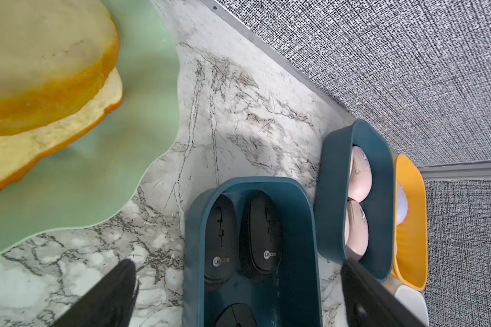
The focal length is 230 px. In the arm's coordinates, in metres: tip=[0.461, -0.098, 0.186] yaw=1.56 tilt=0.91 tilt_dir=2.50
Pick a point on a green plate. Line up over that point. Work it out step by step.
Green plate: at (17, 213)
Spot straight below the gripper: (129, 227)
Error right in the image ≈ -0.081 m
Error up in the image ≈ 0.018 m
Image right, in the arm's axes = (cos(yaw), sin(yaw)) = (cos(1.56), sin(1.56)) = (0.011, 1.000)
Image up, in the arm's axes = (-sin(yaw), cos(yaw)) = (-1.000, 0.011)
Move = error right × image right + error up × image up = -0.081 × (0.011, 1.000) + 0.018 × (-1.000, 0.011) = (-0.019, -0.081) m
Target = tip + move = (0.461, -0.098) + (-0.019, -0.081) = (0.442, -0.179) m
Distance to move = √((-0.019)² + (-0.081)²) = 0.083 m
Lined up before the move (within 0.02 m)? 0.083 ≥ 0.02, so no
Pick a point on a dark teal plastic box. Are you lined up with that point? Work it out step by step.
Dark teal plastic box: at (282, 299)
Spot straight below the gripper: (129, 227)
Error right in the image ≈ 0.189 m
Error up in the image ≈ -0.094 m
Image right, in the arm's axes = (cos(yaw), sin(yaw)) = (cos(1.56), sin(1.56)) = (0.011, 1.000)
Image up, in the arm's axes = (-sin(yaw), cos(yaw)) = (-1.000, 0.011)
Move = error right × image right + error up × image up = 0.189 × (0.011, 1.000) + (-0.094) × (-1.000, 0.011) = (0.096, 0.188) m
Target = tip + move = (0.461, -0.098) + (0.096, 0.188) = (0.557, 0.090) m
Distance to move = √(0.096² + 0.188²) = 0.211 m
Lined up (within 0.02 m)? 0.211 ≥ 0.02, so no
